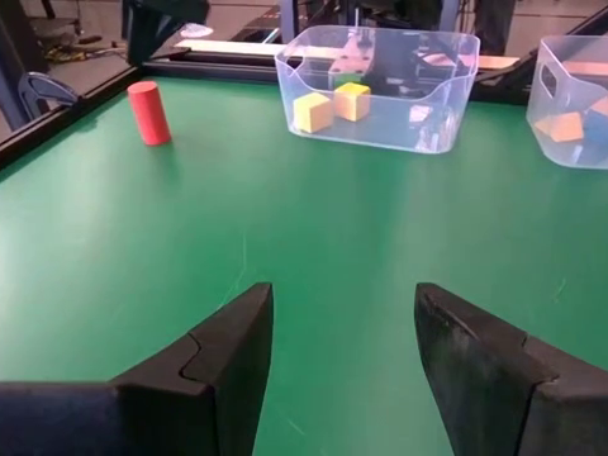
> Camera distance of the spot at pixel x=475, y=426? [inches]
2.9 inches
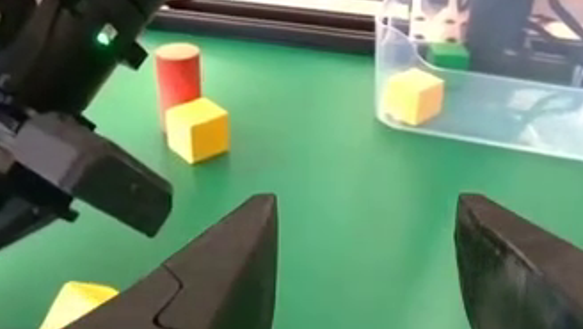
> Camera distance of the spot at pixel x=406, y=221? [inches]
13.5 inches
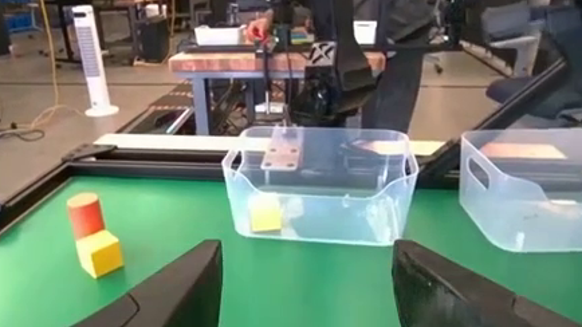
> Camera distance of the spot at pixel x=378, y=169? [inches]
21.0 inches
